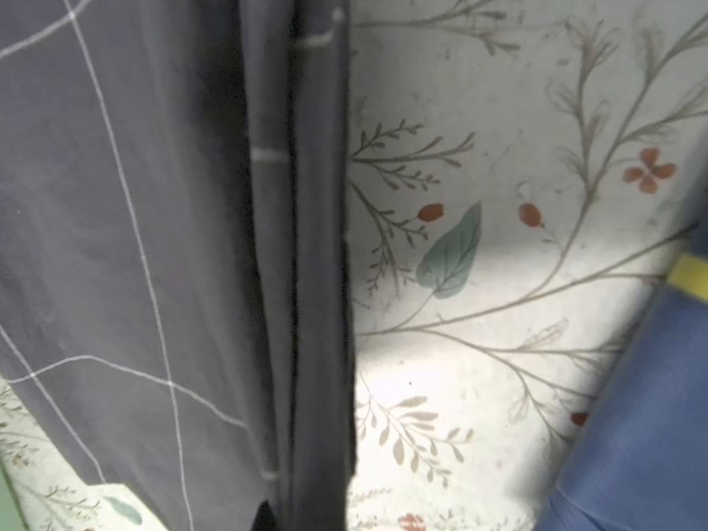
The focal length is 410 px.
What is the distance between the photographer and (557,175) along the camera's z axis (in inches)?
5.51

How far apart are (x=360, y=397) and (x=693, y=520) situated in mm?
110

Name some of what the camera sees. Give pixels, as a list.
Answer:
- pillowcase (54, 184)

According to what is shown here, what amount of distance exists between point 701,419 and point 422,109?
0.119 m

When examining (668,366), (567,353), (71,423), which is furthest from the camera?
(71,423)

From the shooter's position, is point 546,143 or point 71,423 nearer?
point 546,143

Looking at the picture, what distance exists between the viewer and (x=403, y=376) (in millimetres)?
163

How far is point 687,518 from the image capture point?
0.449 ft

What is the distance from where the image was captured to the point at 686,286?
126 mm

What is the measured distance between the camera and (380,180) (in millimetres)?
149

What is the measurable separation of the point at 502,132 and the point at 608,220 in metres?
0.042

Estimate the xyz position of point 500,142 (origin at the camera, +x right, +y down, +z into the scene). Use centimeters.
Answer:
(4.6, -3.6, 14.1)

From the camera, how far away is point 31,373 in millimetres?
173

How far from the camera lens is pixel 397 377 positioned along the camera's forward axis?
16.3 cm

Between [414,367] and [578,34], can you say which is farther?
[414,367]

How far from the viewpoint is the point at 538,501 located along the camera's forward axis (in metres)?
0.165

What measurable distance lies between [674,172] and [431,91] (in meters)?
0.075

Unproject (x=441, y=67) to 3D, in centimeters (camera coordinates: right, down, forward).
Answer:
(2.7, -5.9, 13.9)
